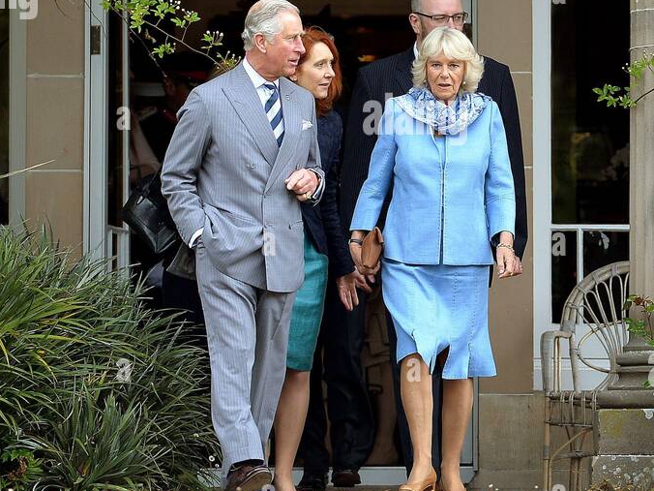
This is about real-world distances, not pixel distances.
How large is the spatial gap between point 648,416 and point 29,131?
5.03m

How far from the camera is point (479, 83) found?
15539 millimetres

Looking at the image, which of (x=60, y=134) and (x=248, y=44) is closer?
(x=248, y=44)

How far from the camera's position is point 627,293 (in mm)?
17526

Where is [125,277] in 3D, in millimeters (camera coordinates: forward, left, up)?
(15791, 886, -140)

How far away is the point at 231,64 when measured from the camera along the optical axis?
16.1 meters

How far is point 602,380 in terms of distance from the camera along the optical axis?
60.3ft

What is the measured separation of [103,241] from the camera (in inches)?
740

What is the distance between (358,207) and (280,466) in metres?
1.11

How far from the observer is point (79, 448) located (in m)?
13.7

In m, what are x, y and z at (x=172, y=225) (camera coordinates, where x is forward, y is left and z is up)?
(15.54, 0.67, 0.09)

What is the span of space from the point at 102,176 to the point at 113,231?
304 millimetres

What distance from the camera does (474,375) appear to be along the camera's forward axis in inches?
576

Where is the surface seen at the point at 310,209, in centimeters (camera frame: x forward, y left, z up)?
(1514, 7, 15)

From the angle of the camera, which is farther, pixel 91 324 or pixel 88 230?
pixel 88 230

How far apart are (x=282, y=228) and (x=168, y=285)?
7.58 ft

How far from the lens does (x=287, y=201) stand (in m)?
14.2

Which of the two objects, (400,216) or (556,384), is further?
(556,384)

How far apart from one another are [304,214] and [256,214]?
1.08m

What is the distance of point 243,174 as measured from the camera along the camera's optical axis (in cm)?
1399

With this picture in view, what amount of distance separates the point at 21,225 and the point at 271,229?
184 inches
